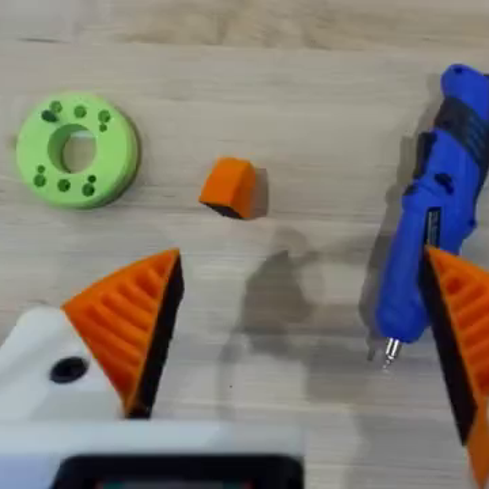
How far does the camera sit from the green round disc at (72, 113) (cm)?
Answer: I'd estimate 37.7 cm.
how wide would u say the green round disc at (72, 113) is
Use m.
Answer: Around 0.091 m across.
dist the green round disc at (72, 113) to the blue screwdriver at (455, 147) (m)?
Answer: Roughly 0.285 m.
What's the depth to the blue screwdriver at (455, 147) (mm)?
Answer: 349 mm.
